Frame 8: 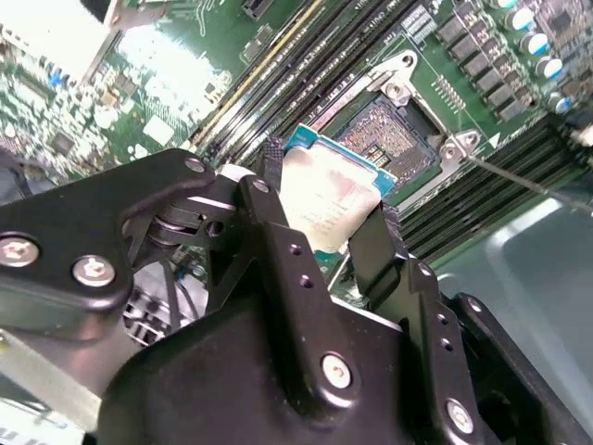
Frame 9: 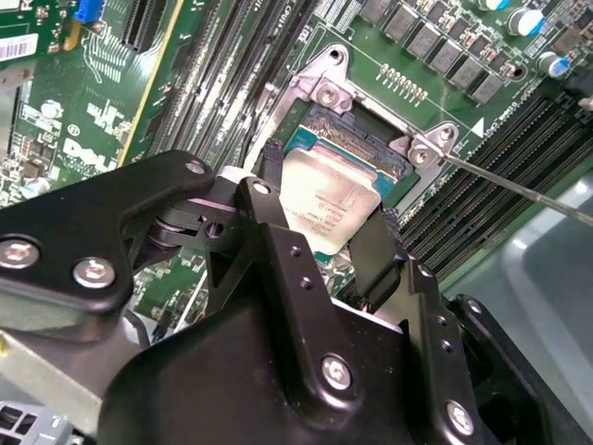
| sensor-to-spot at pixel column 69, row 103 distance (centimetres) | 16 |
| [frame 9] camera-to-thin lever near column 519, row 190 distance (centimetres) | 11 |
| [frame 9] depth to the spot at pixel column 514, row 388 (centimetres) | 9 |
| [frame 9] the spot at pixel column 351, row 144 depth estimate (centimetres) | 15 |
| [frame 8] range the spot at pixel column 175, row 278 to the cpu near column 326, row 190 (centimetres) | 13 |
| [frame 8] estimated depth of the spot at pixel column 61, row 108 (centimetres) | 19 |
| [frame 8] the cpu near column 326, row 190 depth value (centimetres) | 14 |
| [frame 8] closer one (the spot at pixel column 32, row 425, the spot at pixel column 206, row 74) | spot at pixel column 206, row 74 |
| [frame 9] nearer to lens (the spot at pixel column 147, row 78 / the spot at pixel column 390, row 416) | spot at pixel column 390, row 416 |
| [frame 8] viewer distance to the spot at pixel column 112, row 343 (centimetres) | 6 |
